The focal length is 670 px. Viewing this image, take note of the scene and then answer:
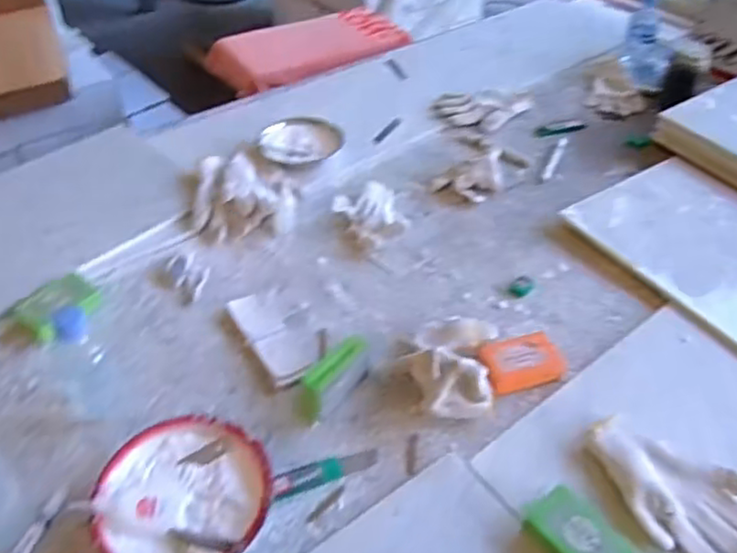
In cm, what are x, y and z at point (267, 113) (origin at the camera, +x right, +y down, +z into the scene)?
(-20.2, -32.8, 132.1)

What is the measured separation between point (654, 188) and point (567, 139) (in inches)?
7.75

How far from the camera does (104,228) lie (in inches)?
45.08

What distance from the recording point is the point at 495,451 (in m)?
0.786

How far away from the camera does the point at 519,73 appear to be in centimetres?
147.9

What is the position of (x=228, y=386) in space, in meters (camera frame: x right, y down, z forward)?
(-0.175, 0.136, 0.856)

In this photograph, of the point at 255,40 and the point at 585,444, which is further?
the point at 255,40

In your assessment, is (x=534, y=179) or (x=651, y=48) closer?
(x=534, y=179)

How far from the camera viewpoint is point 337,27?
1.990 m

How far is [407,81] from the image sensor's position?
4.702 feet

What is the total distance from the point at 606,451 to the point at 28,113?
5.629ft

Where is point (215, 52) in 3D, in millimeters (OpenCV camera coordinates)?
(-466, -683, 1996)

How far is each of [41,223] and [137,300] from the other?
0.298 meters

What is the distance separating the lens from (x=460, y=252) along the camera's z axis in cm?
106.0

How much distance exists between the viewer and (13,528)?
0.708 metres

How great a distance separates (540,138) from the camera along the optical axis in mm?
1281

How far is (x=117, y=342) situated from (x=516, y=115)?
2.927 feet

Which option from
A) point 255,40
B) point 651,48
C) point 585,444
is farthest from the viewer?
point 255,40

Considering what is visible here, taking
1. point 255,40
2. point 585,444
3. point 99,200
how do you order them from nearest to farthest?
1. point 585,444
2. point 99,200
3. point 255,40

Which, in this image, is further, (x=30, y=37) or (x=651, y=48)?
(x=30, y=37)

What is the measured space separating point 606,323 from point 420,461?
35.4 cm

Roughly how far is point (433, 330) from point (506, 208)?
37.2cm

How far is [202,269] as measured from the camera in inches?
39.28
